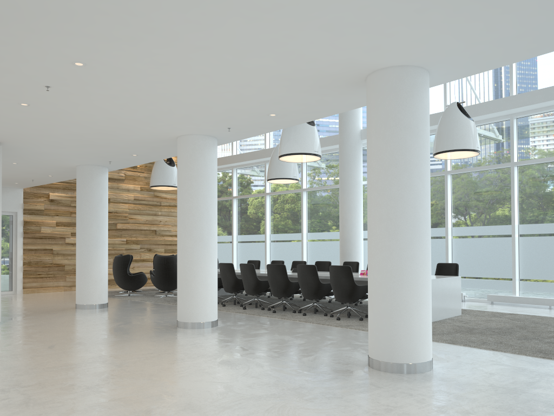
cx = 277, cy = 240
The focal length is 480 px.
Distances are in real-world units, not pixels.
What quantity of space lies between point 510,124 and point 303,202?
6397mm

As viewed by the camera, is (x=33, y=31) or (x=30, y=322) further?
(x=30, y=322)

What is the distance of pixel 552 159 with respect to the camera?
10179mm

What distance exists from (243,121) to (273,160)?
573 cm

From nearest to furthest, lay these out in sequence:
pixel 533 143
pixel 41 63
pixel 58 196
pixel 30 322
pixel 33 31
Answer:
pixel 33 31 < pixel 41 63 < pixel 30 322 < pixel 533 143 < pixel 58 196

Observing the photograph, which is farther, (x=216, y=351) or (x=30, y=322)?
(x=30, y=322)

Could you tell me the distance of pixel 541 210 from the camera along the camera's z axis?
10.5m

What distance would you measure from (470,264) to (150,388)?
9.40 meters

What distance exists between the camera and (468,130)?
29.7 feet

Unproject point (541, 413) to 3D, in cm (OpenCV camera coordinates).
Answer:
(200, 130, 362)

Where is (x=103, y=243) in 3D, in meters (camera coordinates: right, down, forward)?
(-3.78, 0.05, 10.46)

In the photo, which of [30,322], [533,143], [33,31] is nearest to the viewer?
[33,31]

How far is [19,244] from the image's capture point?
14.0 m

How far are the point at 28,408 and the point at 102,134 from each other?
16.3ft

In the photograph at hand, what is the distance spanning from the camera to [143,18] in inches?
152

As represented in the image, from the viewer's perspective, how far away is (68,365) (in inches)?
204

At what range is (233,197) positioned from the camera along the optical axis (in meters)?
17.3

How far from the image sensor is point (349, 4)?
12.0ft

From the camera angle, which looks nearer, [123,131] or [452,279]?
[123,131]

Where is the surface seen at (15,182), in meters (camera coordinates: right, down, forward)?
(-7.05, -1.58, 12.95)

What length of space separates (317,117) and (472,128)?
3928mm

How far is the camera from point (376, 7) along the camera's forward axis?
3.70 metres

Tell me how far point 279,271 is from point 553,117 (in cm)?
680
